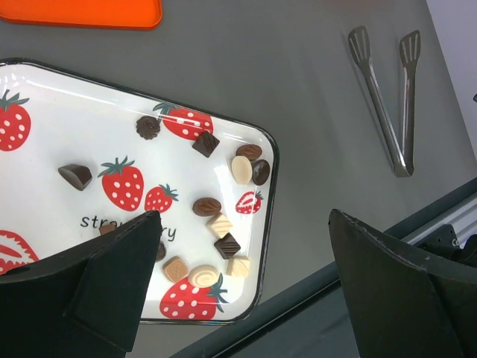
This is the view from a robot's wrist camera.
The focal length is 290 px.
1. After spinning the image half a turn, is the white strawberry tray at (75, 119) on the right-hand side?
yes
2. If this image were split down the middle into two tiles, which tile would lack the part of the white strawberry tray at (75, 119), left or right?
right
